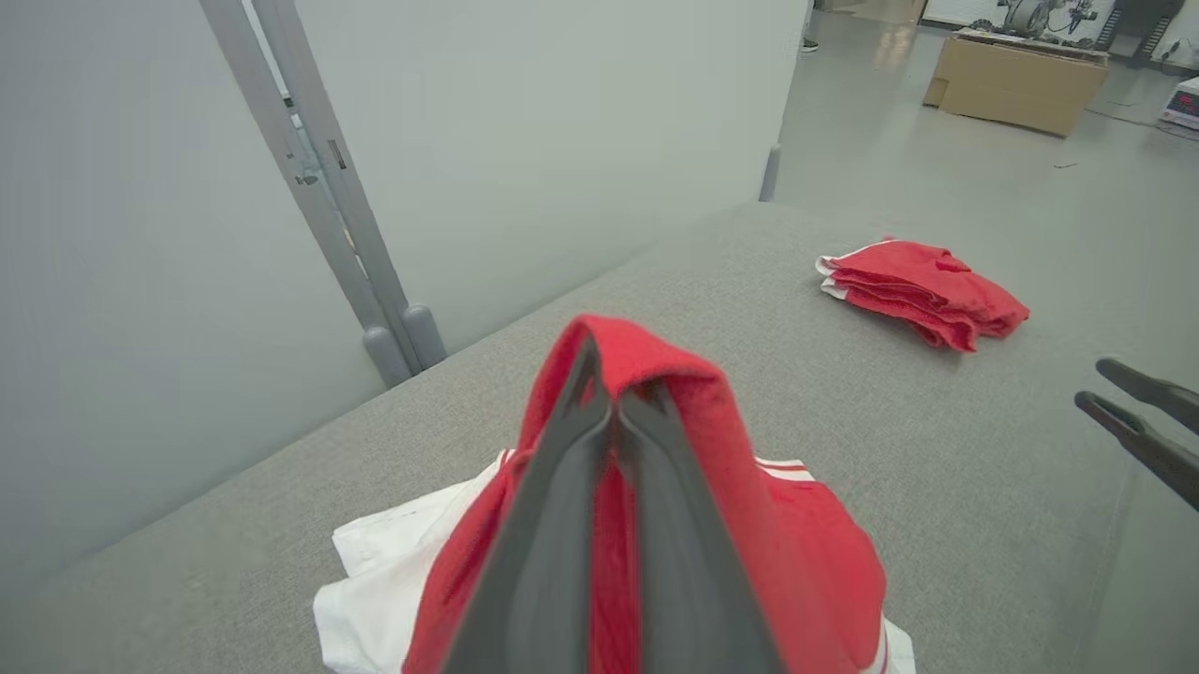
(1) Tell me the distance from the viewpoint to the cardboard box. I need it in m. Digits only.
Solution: 1.8
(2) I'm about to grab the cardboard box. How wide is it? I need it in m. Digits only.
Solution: 0.3
